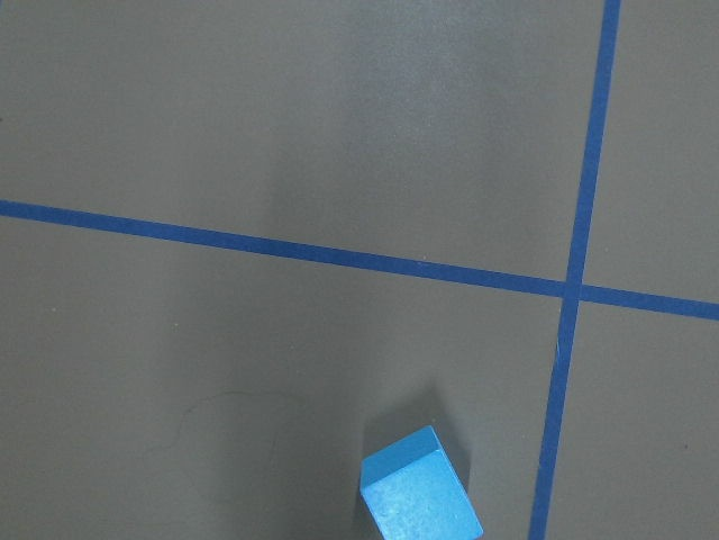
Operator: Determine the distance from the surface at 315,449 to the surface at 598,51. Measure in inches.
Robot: 12.1
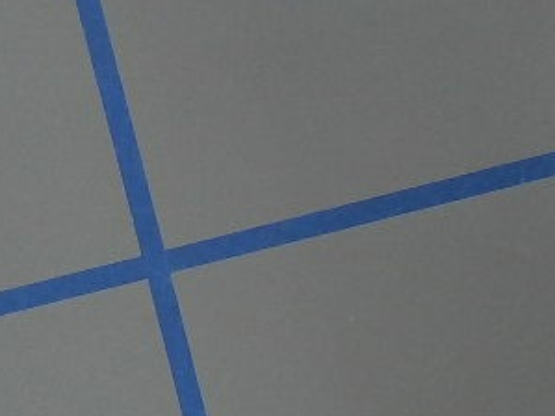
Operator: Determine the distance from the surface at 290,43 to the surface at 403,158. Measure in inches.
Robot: 2.7
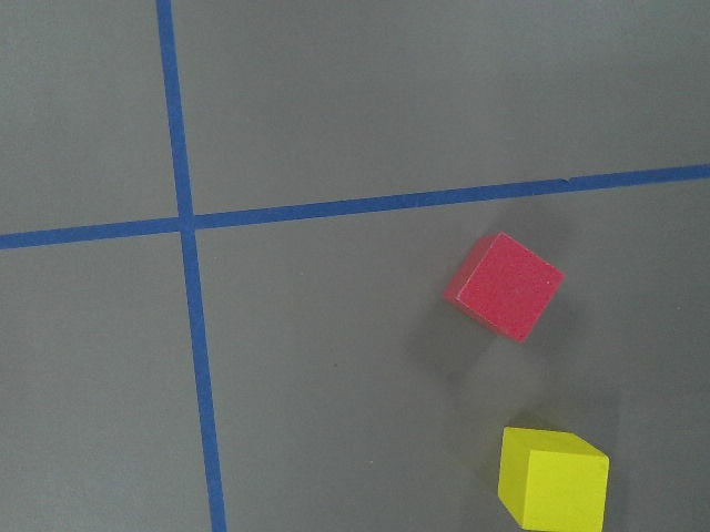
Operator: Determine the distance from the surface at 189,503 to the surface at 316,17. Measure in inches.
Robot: 13.8
